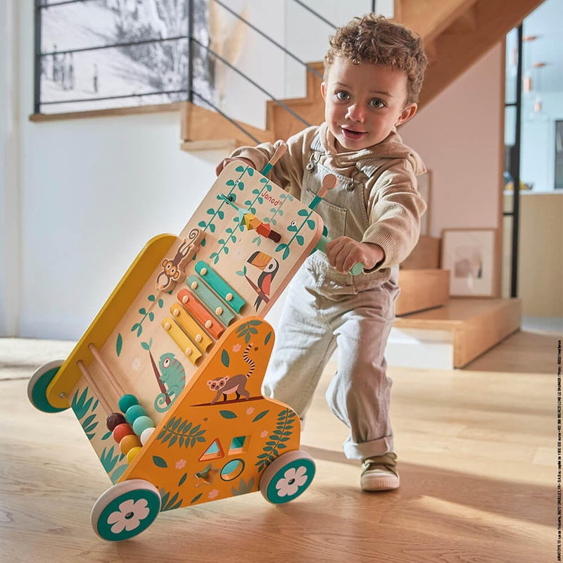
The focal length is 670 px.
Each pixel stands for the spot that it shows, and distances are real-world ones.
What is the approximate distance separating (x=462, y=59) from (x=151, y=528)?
10.2ft

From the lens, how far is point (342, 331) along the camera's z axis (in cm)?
113

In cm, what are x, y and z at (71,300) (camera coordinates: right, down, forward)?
(-84, 8, 267)

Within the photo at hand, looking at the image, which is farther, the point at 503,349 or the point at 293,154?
the point at 503,349

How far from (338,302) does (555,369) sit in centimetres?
136

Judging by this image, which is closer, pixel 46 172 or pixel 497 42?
pixel 46 172

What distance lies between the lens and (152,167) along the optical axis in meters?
2.49

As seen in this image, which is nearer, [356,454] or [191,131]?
[356,454]

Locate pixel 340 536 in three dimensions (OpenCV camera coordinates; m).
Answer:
(0.08, 0.34, 0.90)

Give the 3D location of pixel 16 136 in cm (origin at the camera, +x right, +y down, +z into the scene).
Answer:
(-109, -60, 275)

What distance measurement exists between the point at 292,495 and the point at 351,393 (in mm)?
192

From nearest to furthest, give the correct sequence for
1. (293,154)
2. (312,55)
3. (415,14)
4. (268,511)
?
(268,511) → (293,154) → (415,14) → (312,55)

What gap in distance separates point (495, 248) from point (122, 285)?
9.04 ft

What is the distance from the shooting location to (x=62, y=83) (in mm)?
2861

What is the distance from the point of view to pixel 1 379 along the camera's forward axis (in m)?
1.86

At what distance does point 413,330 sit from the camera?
87.6 inches

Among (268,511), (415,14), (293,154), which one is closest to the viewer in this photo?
(268,511)

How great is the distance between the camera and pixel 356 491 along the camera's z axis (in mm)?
1084

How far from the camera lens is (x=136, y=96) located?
107 inches

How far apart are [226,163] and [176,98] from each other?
2.09 meters

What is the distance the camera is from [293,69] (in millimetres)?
3270

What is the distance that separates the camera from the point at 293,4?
3.25m

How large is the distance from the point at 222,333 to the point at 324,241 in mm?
191
